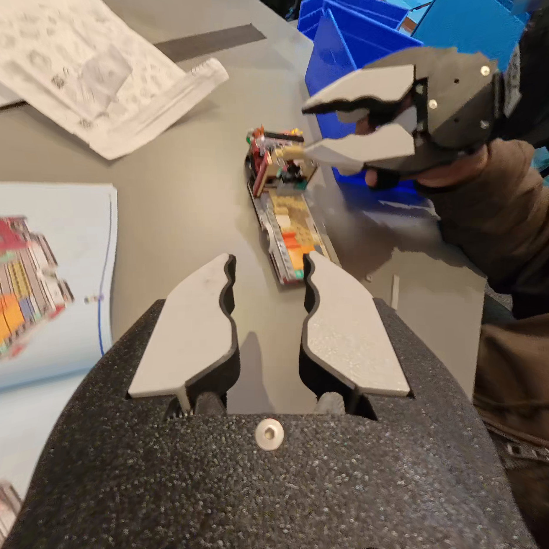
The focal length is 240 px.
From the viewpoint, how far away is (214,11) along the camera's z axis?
1.490 ft

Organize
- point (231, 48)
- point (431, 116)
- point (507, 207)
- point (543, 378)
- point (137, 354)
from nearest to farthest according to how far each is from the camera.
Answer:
point (137, 354)
point (431, 116)
point (543, 378)
point (507, 207)
point (231, 48)

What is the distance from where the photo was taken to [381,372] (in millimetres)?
67

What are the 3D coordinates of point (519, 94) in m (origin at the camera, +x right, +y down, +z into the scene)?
(0.159, -0.118, 0.157)

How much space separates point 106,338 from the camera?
15.4 centimetres

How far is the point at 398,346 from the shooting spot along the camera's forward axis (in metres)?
0.075

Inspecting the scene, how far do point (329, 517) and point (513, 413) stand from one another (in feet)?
1.024

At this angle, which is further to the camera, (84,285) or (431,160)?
(431,160)

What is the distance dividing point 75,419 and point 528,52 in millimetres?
265

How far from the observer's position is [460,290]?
0.338 metres

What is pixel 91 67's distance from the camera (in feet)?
0.774

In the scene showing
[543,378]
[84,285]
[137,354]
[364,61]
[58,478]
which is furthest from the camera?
[364,61]

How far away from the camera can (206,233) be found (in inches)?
9.77

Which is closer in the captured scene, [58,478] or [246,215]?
[58,478]

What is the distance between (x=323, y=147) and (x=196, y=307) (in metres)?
0.188

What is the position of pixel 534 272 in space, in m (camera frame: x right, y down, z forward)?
(0.347, -0.003, 0.324)

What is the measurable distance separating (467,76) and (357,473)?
27.3cm

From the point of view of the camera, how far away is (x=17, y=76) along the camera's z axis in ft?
0.753

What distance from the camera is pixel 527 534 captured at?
42 mm

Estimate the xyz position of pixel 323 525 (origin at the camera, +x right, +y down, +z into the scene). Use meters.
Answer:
(0.008, 0.041, 0.039)

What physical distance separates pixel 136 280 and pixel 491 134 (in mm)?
319

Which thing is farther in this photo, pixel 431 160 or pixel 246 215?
pixel 246 215

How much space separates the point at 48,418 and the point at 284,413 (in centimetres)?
15.8
